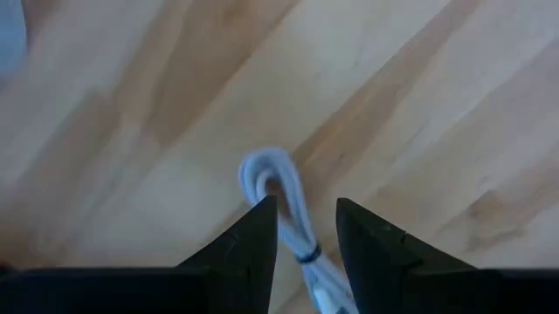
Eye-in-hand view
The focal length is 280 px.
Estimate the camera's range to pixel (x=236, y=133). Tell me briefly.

Looks like 13.8 cm.

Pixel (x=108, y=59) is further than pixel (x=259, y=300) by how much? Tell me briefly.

The gap is 5.1 cm.

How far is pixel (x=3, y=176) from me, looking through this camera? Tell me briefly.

Estimated at 14.0 cm.

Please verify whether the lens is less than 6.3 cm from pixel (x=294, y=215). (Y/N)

N.

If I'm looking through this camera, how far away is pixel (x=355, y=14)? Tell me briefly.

The depth is 12.2 cm.

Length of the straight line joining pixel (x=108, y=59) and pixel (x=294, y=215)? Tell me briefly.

It comes to 11.1 cm.

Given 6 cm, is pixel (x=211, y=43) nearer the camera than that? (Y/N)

N.

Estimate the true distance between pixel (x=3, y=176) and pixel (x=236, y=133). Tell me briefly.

They're about 11.9 cm apart.

